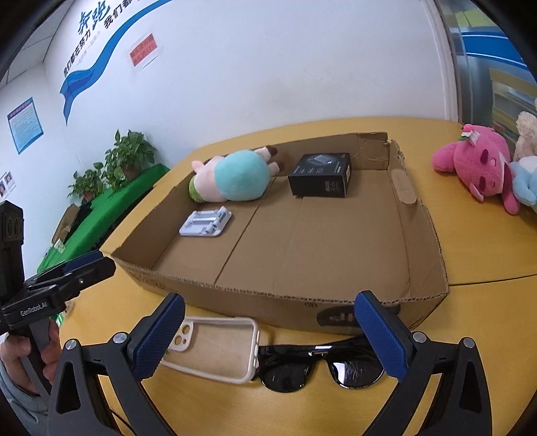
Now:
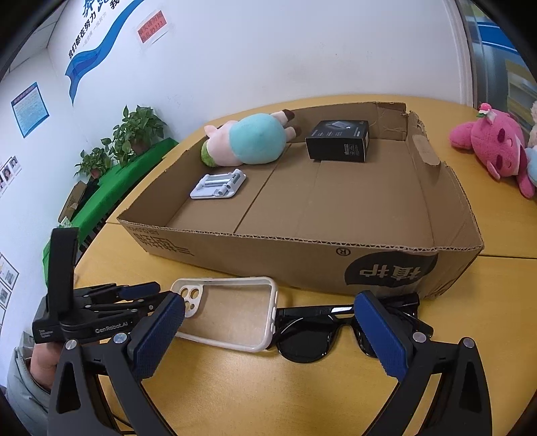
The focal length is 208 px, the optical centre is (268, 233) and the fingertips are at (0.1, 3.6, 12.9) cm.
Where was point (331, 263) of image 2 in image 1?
[303, 311]
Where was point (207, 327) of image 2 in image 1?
[197, 360]
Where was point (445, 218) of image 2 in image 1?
[419, 257]
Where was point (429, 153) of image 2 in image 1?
[407, 189]
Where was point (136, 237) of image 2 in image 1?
[129, 274]
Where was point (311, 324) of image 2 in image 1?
[291, 357]
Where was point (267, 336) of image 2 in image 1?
[251, 370]
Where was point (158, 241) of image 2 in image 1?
[150, 280]
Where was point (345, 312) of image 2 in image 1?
[320, 349]
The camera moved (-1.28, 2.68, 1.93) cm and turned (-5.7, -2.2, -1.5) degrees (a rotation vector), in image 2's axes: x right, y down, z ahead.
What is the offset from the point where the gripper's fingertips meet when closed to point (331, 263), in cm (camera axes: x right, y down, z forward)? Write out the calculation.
Match in image 1: (303, 311)
Lens distortion: too large to triangulate
Depth by eye ≈ 14.6 cm
Right of the camera ≈ 4.6 cm
Down from the camera ≈ 2.2 cm
Offset = (right, down, depth) - fingertips = (4.6, 2.2, 14.6) - (0.1, 3.6, 12.9) = (4.5, -1.4, 1.7) cm
Between the fingers? no
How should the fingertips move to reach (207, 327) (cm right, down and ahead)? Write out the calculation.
Match in image 1: (197, 360)
Lens distortion: too large to triangulate
Depth by eye ≈ 20.8 cm
Right of the camera ≈ -6.8 cm
Down from the camera ≈ 10.4 cm
Offset = (right, down, depth) - fingertips = (-6.8, 10.4, 20.8) - (0.1, 3.6, 12.9) = (-6.9, 6.8, 7.9) cm
Between the fingers? no
